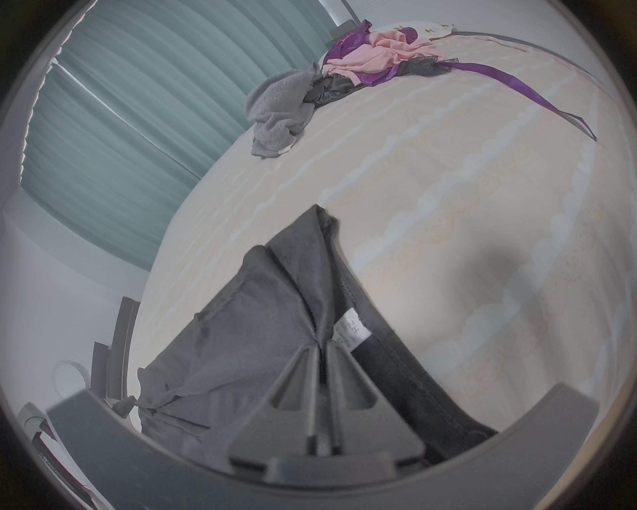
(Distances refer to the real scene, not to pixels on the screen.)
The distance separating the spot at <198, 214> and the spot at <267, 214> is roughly 0.406 metres.
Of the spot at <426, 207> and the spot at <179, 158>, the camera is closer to the spot at <426, 207>.
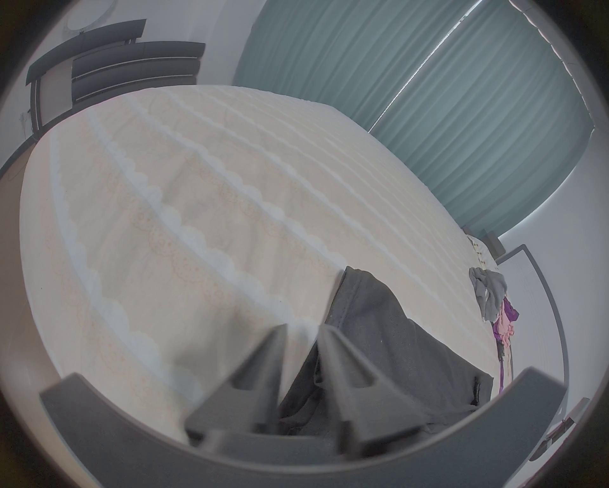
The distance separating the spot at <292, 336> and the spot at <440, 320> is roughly 0.260 metres.
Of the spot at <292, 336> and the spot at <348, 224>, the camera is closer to the spot at <292, 336>.
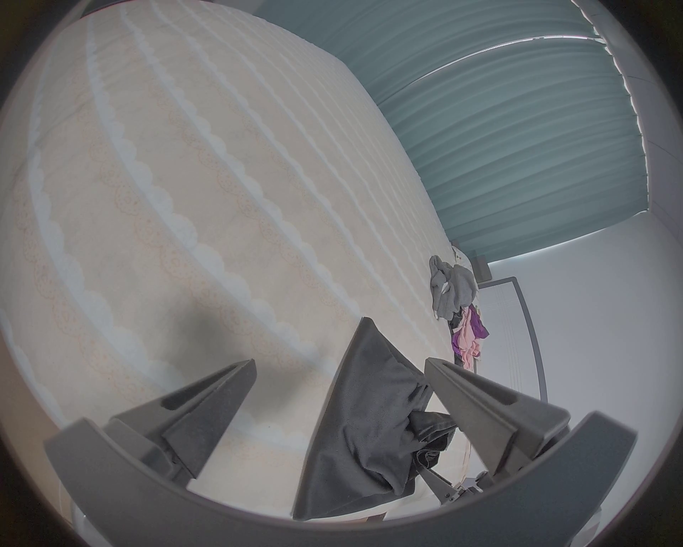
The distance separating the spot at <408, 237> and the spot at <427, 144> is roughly 1.217 metres.
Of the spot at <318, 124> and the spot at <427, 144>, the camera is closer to the spot at <318, 124>.
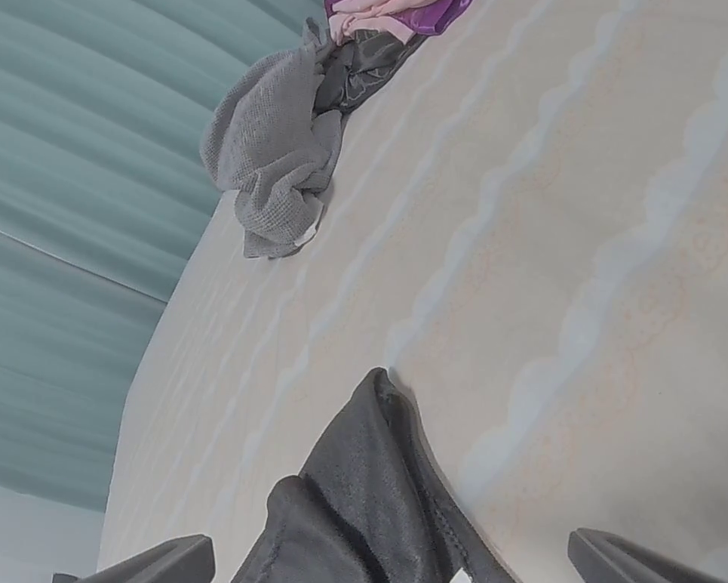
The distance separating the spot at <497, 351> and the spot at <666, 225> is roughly 0.071 metres.
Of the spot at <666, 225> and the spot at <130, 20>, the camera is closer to the spot at <666, 225>.
